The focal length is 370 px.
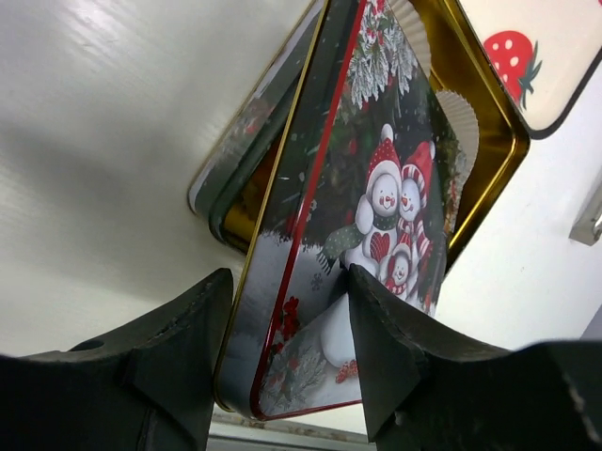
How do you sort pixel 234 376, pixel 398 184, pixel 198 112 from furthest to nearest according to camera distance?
1. pixel 198 112
2. pixel 398 184
3. pixel 234 376

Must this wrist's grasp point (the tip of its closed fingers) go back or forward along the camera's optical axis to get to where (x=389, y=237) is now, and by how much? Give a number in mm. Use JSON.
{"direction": "forward", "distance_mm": 24}

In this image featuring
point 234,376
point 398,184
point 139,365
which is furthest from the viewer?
point 398,184

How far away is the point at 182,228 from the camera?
0.211 m

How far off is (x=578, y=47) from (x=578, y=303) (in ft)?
1.248

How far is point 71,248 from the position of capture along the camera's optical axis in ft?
0.607

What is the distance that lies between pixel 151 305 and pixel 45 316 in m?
0.052

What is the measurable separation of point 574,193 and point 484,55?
30.6cm

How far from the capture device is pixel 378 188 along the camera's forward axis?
0.526 ft

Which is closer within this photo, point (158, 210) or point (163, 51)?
point (163, 51)

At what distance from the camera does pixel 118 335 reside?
8.2 centimetres

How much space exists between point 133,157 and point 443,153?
0.173 metres

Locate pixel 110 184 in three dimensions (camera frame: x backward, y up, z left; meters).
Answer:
(-0.185, 0.022, 0.096)

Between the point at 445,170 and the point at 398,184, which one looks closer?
the point at 398,184

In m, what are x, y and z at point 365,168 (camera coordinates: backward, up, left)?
(-0.150, 0.024, -0.025)

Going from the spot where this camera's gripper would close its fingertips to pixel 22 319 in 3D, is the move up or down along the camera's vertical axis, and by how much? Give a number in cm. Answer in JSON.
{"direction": "down", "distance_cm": 2.7}

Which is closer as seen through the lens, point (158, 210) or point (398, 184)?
point (398, 184)

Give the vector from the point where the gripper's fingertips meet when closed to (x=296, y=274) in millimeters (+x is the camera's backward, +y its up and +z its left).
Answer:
(28, 4, -3)

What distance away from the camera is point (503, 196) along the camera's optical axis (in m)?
0.360

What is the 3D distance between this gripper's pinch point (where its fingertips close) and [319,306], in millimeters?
20

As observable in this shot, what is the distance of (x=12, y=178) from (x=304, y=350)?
15.0 centimetres

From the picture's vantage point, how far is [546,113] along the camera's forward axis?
0.340 meters

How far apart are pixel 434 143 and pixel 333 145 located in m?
0.102

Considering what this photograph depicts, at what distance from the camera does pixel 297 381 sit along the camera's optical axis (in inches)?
5.09

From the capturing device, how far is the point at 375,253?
164 millimetres

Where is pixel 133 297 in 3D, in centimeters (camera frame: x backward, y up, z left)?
(-20.9, -3.9, 9.6)

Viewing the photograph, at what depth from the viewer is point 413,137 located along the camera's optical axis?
0.184 metres
